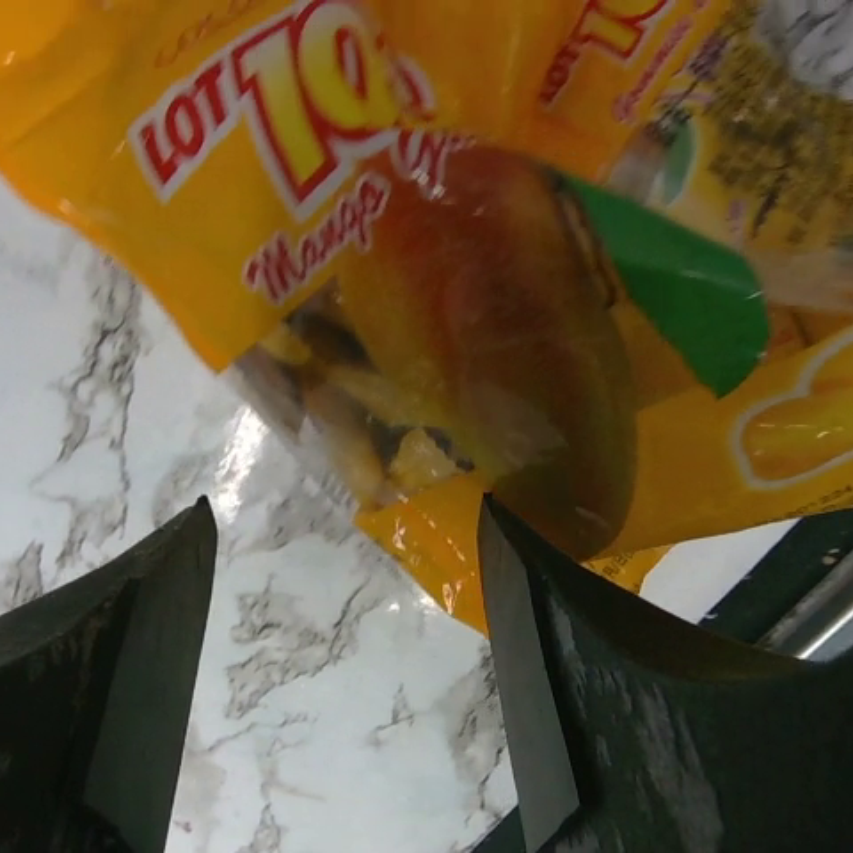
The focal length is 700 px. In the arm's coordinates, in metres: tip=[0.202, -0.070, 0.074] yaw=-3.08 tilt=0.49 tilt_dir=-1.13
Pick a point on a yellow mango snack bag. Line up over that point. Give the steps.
Yellow mango snack bag: pixel (356, 196)
Going straight down, the gripper lands at: (394, 410)
Error right in the picture ≈ 0.006 m (as if seen from straight overhead; perspective puts the point's pixel left of the landing spot)
Error up in the picture ≈ 0.067 m
Picture right, in the arm's axes = (cos(yaw), sin(yaw)) = (cos(-3.08), sin(-3.08)) = (-0.998, -0.062)
Picture up, in the arm's axes = (-sin(yaw), cos(yaw)) = (0.062, -0.998)
Move = error right * picture right + error up * picture up = 0.006 * (-0.998, -0.062) + 0.067 * (0.062, -0.998) = (-0.002, -0.067) m
New position = tip + move = (0.202, -0.070) + (-0.002, -0.067) = (0.200, -0.137) m
Length of the move = sqrt((-0.002)^2 + (-0.067)^2) = 0.067 m
Already lined up (within 0.02 m)? 0.067 >= 0.02, so no
